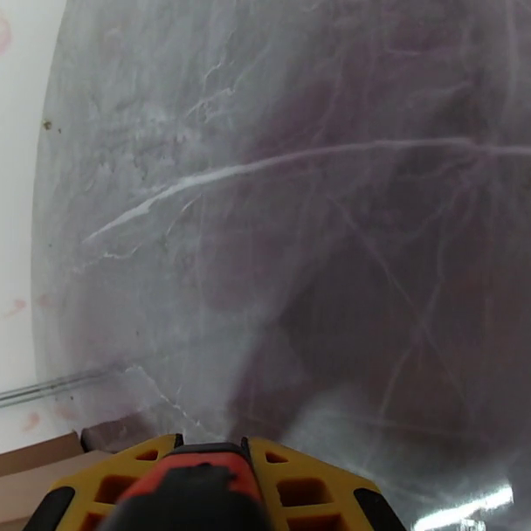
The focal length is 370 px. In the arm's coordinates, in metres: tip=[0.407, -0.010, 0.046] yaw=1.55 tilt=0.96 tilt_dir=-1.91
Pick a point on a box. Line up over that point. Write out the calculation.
Box: pixel (10, 507)
Where the gripper would land: (308, 404)
Offset right in the picture ~ -0.119 m
Offset up in the picture ~ -0.116 m
Picture right, in the arm's axes = (cos(yaw), sin(yaw)) = (cos(1.55), sin(1.55)) = (0.021, 1.000)
Picture up, in the arm's axes = (-sin(yaw), cos(yaw)) = (-1.000, 0.021)
Move = offset right * picture right + offset up * picture up = -0.119 * (0.021, 1.000) + (-0.116) * (-1.000, 0.021) = (0.114, -0.121) m
New position = tip + move = (0.407, -0.010) + (0.114, -0.121) = (0.521, -0.131) m
Distance to move = sqrt(0.114**2 + (-0.121)**2) = 0.166 m
Lined up before the move (within 0.02 m)? 0.166 >= 0.02, so no
